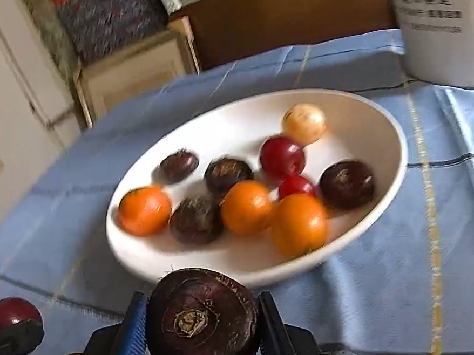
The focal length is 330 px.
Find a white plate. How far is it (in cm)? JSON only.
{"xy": [361, 130], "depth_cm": 26.4}
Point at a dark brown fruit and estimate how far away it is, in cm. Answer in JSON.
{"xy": [202, 318], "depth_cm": 10.6}
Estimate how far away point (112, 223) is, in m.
0.276
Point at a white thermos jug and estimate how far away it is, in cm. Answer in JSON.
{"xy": [439, 21], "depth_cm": 24.6}
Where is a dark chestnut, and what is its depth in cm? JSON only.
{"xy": [196, 223], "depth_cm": 24.2}
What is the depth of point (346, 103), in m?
0.286
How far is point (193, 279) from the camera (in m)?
0.114
